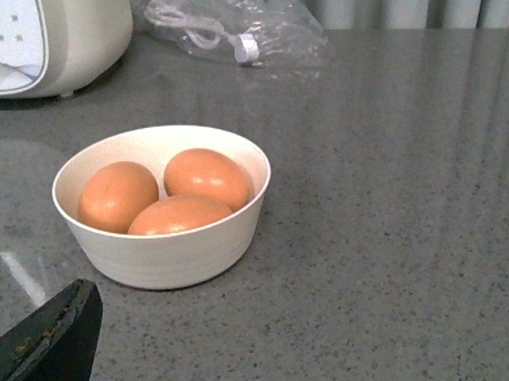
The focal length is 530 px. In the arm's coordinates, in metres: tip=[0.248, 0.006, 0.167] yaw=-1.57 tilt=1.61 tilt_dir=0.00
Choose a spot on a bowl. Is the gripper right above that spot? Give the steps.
Bowl: pixel (163, 256)
Going straight down, the gripper lands: below the image
Gap right in the image ≈ -0.058 m
Gap up in the image ≈ 0.125 m
Image right, in the arm's axes = (cos(yaw), sin(yaw)) = (cos(-1.57), sin(-1.57)) = (0.001, -1.000)
Image up, in the arm's axes = (-sin(yaw), cos(yaw)) = (1.000, 0.001)
Move = gap right × image right + gap up × image up = -0.058 × (0.001, -1.000) + 0.125 × (1.000, 0.001) = (0.125, 0.058) m
Goal = tip + move = (0.248, 0.006) + (0.125, 0.058) = (0.373, 0.064) m
Distance to move = √(0.125² + 0.058²) = 0.138 m
Lined up (within 0.02 m)? 0.138 ≥ 0.02, so no
